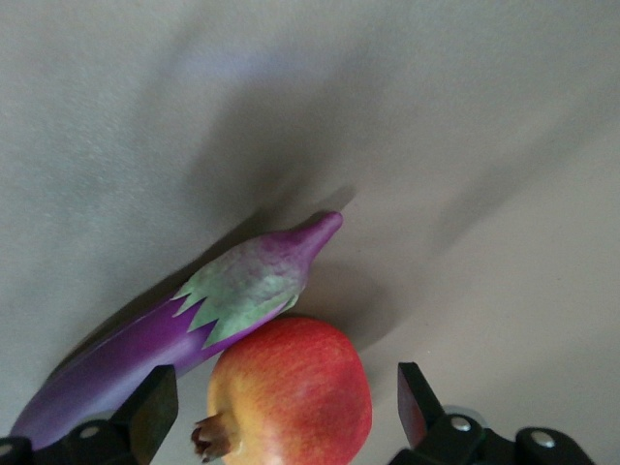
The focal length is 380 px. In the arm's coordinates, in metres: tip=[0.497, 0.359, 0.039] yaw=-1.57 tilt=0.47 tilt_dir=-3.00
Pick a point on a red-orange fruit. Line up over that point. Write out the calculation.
Red-orange fruit: pixel (292, 391)
Spot straight below the gripper: (287, 370)
Offset right in the picture ~ 0.002 m
Offset up in the picture ~ -0.001 m
Picture right, in the arm's axes = (cos(yaw), sin(yaw)) = (cos(-1.57), sin(-1.57)) = (0.001, -1.000)
Picture up, in the arm's axes = (-sin(yaw), cos(yaw)) = (1.000, 0.001)
Move = offset right * picture right + offset up * picture up = 0.002 * (0.001, -1.000) + (-0.001) * (1.000, 0.001) = (-0.001, -0.002) m
Target = tip + move = (0.497, 0.359) + (-0.001, -0.002) = (0.496, 0.357) m
Distance to move = sqrt((-0.001)**2 + (-0.002)**2) = 0.002 m
Lined up before moving (within 0.02 m)? 0.002 < 0.02, so yes
